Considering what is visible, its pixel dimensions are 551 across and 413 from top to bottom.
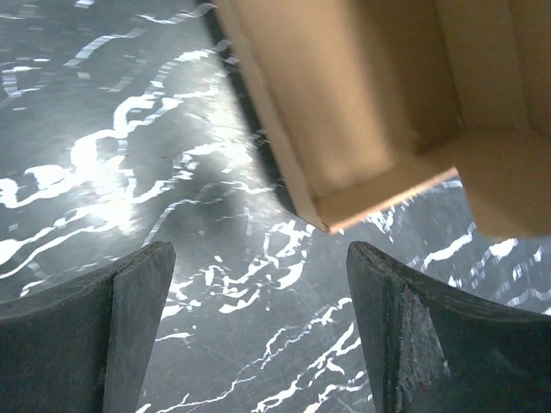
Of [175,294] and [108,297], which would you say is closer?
[108,297]

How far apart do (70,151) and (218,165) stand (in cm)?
10.3

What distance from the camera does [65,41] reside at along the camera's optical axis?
22.1 centimetres

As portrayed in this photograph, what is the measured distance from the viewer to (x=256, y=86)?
23.7 centimetres

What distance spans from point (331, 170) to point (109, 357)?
0.23 m

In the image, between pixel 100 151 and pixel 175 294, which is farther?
pixel 175 294

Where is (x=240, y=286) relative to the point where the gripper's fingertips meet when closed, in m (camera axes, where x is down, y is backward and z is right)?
(0.047, -0.135, -0.022)

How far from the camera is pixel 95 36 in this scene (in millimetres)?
225

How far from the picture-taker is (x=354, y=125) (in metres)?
0.28

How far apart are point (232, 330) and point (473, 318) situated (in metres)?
0.26

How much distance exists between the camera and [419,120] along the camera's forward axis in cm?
29.9

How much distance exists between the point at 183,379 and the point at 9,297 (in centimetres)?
14.6

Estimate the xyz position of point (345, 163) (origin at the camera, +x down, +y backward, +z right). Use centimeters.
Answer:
(-3.9, -28.9, 5.9)

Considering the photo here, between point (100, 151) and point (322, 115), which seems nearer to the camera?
point (100, 151)

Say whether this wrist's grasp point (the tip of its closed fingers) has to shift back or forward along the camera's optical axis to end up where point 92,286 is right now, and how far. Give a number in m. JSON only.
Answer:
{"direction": "back", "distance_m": 0.061}

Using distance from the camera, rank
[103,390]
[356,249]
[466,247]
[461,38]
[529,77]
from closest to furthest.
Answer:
[103,390] → [356,249] → [529,77] → [461,38] → [466,247]

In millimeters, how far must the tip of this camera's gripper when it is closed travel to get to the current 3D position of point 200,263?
136

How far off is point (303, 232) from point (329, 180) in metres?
0.05

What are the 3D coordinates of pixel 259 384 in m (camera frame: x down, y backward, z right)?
(0.159, -0.306, -0.015)

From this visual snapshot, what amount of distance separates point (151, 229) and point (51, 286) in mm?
82

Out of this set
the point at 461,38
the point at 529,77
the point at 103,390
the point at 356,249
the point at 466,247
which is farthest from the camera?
the point at 466,247

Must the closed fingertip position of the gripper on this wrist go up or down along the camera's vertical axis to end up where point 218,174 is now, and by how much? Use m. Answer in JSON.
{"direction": "up", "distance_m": 0.044}

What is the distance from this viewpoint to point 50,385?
0.221 ft

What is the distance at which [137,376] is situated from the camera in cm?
11.1

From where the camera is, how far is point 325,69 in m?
0.27

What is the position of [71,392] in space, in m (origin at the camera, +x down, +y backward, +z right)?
(0.041, -0.074, -0.045)

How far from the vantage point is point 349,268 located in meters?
0.15
